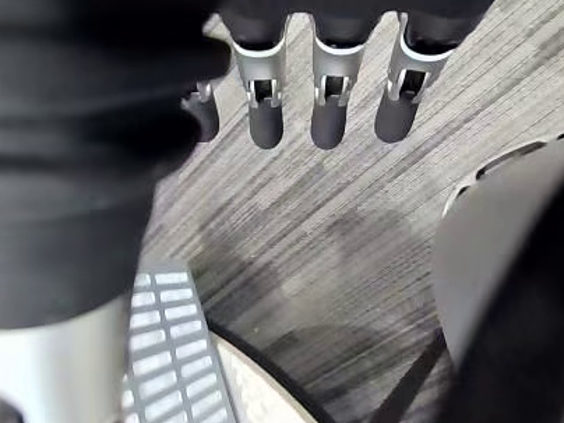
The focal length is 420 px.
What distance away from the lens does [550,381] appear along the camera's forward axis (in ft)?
0.382

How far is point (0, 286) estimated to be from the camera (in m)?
0.058

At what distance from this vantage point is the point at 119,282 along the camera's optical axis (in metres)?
0.072

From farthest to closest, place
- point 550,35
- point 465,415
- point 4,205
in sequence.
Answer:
1. point 550,35
2. point 465,415
3. point 4,205

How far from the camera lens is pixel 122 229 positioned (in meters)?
0.063

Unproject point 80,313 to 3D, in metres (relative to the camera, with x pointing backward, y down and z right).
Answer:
(-0.066, 0.016, -0.032)

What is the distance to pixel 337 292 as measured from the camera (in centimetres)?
67.1

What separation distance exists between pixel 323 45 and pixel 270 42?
0.070 feet

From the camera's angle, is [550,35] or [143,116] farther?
[550,35]

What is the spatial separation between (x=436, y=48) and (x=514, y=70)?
0.554 metres

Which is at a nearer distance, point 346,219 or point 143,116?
point 143,116

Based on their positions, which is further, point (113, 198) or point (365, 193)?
point (365, 193)

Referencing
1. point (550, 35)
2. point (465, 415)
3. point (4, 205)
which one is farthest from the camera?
point (550, 35)

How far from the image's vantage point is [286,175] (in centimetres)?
72.3

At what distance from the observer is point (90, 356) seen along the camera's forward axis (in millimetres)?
72

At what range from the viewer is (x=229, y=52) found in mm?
68

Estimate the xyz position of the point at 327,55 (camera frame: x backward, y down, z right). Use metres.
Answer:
(-0.147, -0.055, 0.016)

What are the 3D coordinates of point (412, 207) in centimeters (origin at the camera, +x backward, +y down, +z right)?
(-62.9, -0.6, 19.0)

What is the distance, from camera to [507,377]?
0.129m

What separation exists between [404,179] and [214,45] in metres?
0.604

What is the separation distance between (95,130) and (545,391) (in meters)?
0.127

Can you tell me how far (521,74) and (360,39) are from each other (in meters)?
0.551

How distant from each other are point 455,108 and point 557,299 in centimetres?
54.5
